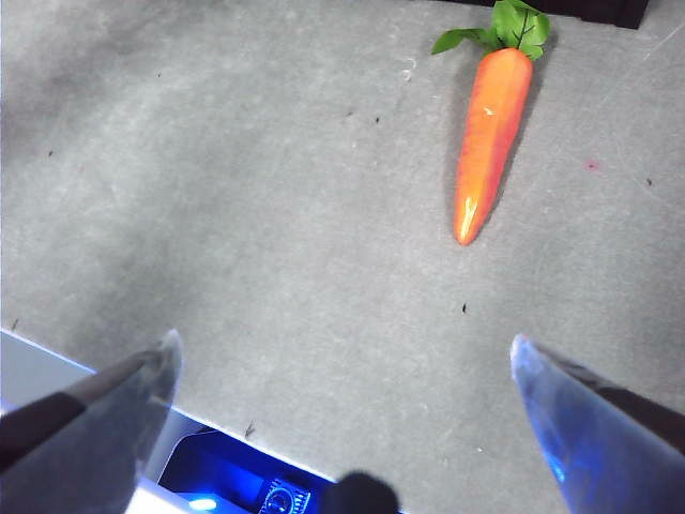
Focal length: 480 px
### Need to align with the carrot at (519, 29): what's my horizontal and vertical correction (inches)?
4.8 inches to the right, 3.9 inches up.

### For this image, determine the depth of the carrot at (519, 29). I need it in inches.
13.7 inches.

